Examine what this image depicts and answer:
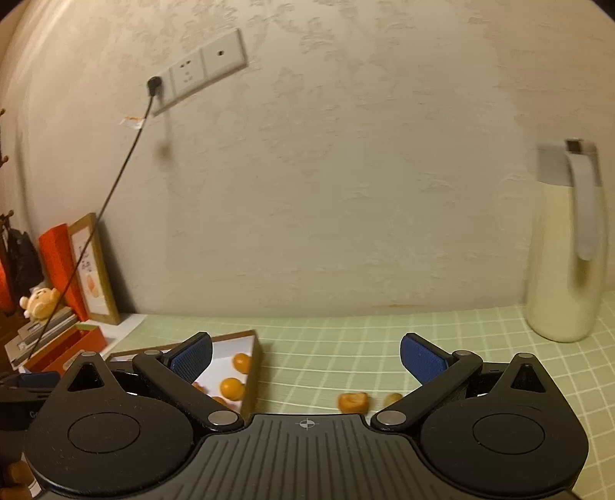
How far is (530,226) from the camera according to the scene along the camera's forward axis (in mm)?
363

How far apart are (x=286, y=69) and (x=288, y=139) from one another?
0.419 feet

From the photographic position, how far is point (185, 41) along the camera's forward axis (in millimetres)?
426

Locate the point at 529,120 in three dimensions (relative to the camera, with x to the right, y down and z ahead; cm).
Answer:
(34.3, -22.3, 30.2)

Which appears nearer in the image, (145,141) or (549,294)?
(549,294)

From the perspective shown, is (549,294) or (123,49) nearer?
(549,294)

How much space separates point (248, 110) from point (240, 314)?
431 mm

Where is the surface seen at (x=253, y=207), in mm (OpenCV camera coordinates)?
(-101, -107, 526)

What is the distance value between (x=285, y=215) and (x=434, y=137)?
0.944 ft

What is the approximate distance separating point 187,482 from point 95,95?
37.16 inches

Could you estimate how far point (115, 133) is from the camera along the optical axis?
572mm

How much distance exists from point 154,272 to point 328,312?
0.475 m

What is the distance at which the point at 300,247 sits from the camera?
52.4 cm

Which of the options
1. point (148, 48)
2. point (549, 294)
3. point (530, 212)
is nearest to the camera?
point (549, 294)

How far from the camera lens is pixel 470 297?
1.461 feet

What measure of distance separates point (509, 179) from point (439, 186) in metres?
0.122

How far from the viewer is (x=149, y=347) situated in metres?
0.558

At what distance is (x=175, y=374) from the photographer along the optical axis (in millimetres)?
75

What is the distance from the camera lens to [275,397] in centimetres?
36.4

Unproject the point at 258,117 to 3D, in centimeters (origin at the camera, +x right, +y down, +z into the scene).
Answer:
(-8.6, -25.9, 45.3)

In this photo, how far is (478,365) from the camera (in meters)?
0.077

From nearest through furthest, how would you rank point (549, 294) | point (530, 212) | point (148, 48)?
point (549, 294), point (530, 212), point (148, 48)

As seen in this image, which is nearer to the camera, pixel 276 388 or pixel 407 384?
pixel 407 384
